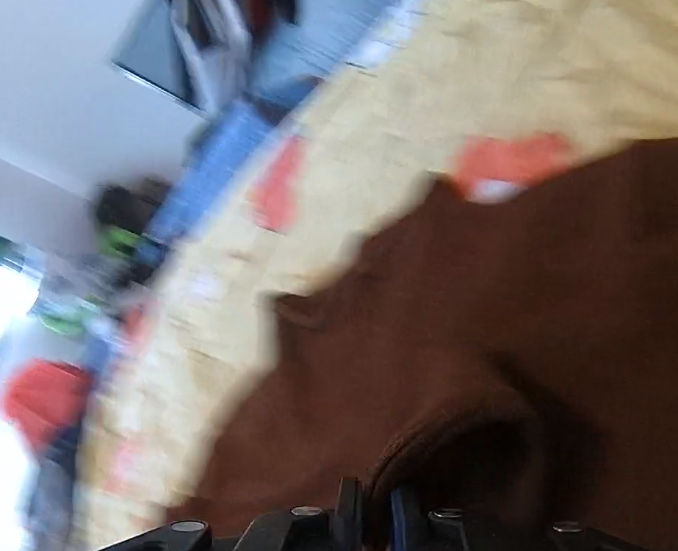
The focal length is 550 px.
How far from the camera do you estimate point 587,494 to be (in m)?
0.137

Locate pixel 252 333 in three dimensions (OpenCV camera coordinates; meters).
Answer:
(-0.071, 0.046, 0.442)

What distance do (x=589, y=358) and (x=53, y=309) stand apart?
263.2 cm

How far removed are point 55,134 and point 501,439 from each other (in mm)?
3121

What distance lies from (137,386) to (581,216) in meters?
0.663

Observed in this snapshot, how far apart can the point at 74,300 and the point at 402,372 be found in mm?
2479

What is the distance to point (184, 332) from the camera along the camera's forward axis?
62.0 centimetres

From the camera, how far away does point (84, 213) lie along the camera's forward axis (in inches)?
115.82

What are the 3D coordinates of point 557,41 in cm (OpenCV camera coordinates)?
(11.4, -13.0, 26.0)

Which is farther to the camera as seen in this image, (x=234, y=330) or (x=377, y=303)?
(x=234, y=330)

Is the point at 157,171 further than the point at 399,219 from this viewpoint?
Yes

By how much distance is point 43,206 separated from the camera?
9.131 feet

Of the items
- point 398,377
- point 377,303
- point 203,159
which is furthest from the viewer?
point 203,159

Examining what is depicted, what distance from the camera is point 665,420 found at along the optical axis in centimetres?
12.8

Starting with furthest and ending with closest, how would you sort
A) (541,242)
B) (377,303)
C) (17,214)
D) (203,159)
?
(17,214) → (203,159) → (377,303) → (541,242)

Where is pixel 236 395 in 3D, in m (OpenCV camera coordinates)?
(-0.078, 0.089, 0.402)

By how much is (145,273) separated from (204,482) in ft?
2.787

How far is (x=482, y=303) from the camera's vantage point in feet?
0.712

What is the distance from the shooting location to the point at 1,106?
2487mm

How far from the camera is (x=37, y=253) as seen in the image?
98.87 inches

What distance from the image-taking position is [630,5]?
0.726ft

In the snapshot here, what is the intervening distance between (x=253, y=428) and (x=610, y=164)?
266 mm
